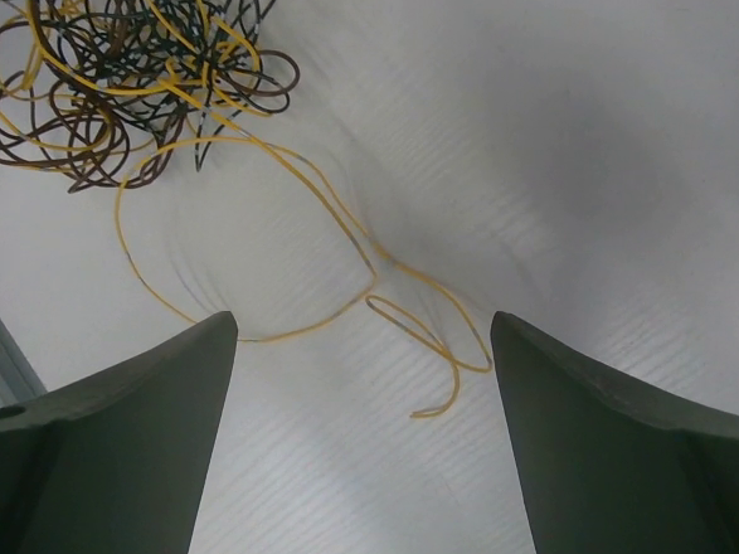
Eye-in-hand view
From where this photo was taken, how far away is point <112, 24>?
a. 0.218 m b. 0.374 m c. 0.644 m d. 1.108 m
a.
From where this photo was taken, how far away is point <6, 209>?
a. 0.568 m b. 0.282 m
b.
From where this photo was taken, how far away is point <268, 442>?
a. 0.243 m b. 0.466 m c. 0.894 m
a.
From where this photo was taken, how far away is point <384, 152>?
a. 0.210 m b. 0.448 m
a.
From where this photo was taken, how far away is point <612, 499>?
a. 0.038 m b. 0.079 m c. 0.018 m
b.
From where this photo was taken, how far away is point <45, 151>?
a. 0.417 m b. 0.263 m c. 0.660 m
b.
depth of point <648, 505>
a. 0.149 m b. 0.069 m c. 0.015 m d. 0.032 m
b.
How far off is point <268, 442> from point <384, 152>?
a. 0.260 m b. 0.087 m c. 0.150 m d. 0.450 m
c.
